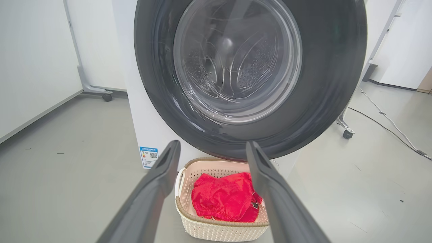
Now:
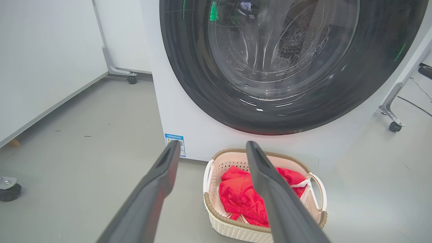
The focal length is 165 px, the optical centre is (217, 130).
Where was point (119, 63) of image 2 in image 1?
[94, 81]
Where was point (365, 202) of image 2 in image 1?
[322, 200]
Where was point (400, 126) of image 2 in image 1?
[351, 133]
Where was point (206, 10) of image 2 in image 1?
[174, 42]
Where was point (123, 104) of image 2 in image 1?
[98, 121]
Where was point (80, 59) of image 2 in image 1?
[54, 77]
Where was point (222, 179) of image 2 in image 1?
[194, 186]
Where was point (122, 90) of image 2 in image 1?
[97, 108]
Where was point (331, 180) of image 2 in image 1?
[293, 183]
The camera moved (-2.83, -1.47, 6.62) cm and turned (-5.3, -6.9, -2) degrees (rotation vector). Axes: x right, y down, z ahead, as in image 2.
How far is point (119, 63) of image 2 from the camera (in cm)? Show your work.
Same point in image 1: (94, 81)
Lens distortion: small
Without the rotation = (94, 81) rotated by (5.3, 6.9, 2) degrees = (121, 65)
Disparity in x = 121 - 119 = 2 px, too small to triangulate
Depth by eye ≈ 106.3 cm
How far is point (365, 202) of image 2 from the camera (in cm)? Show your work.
Same point in image 1: (322, 200)
Lens distortion: too large to triangulate
Depth by eye ≈ 54.9 cm
